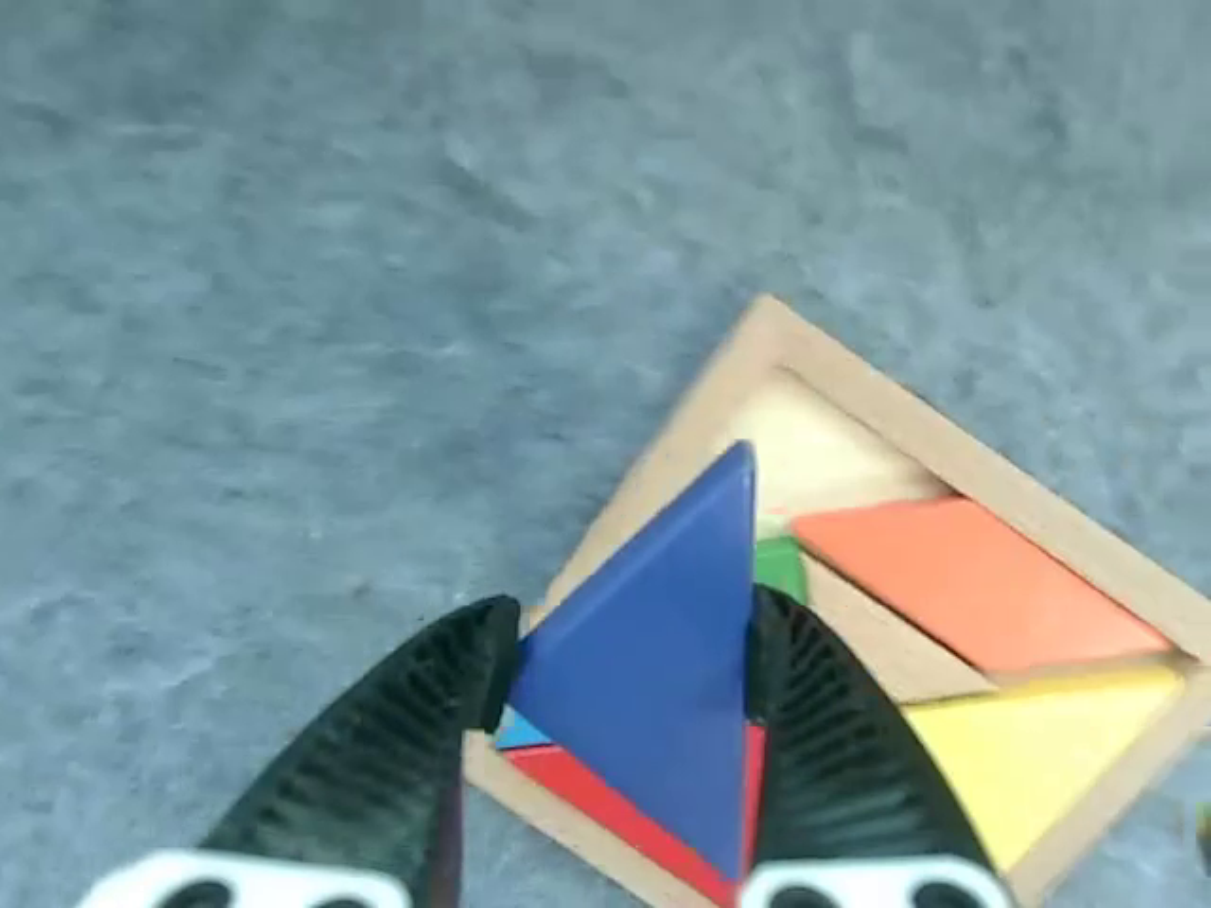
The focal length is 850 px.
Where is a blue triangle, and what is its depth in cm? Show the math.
Pixel: (632, 670)
Edge pixels: (522, 652), (744, 661)
Span in the image = √((744 − 522)² + (661 − 652)²) = 222 px
Physical span ≈ 3.1 cm
Distance from the camera = focal length × physical span / span in the image = 850 × 3.1 / 222 = 11.9 cm
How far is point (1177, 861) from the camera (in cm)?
17.9
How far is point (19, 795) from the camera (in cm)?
21.3
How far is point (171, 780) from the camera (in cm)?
20.6
